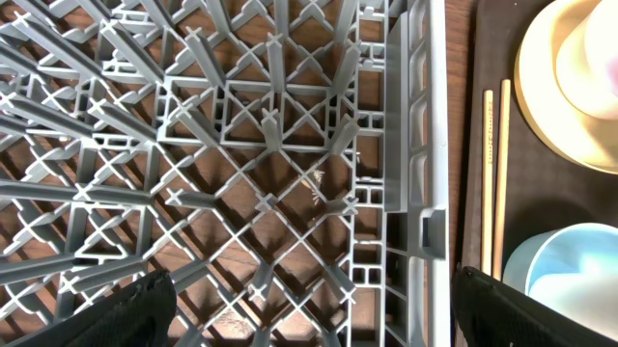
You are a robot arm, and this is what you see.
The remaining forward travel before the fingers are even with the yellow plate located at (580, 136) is 220 millimetres.
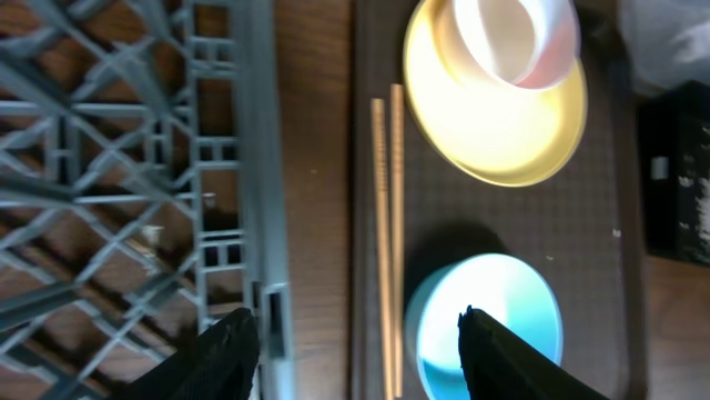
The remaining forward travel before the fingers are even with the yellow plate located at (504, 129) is 247 millimetres.
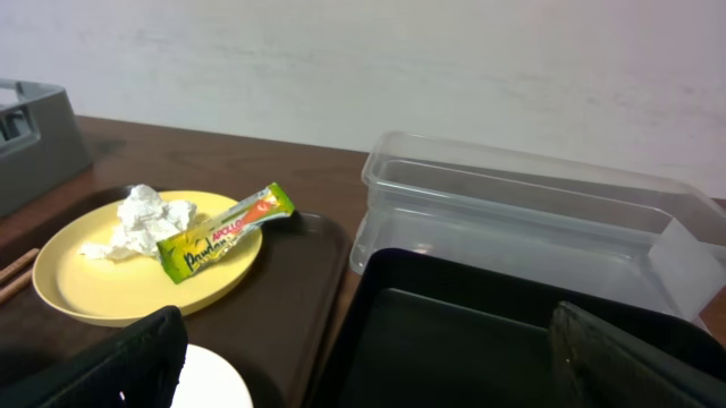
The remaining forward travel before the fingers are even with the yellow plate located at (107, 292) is 173 millimetres.
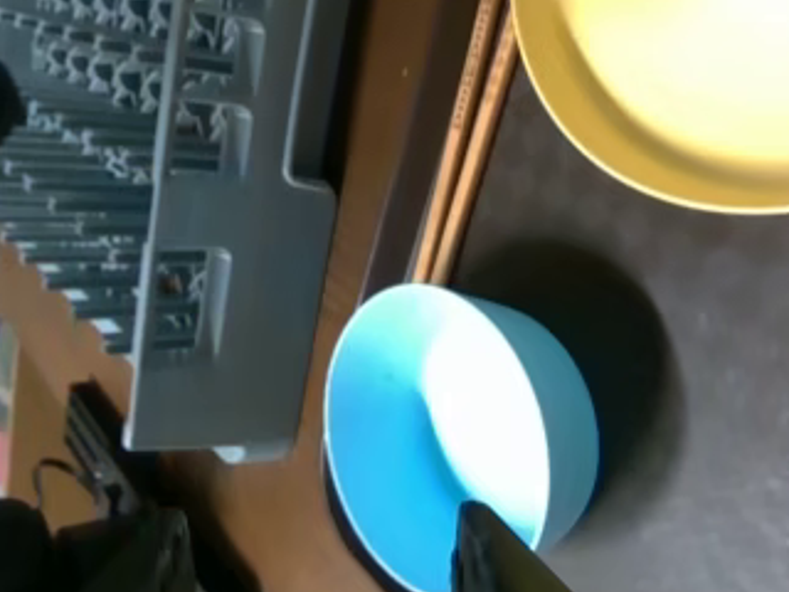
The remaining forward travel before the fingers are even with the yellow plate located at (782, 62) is 170 millimetres.
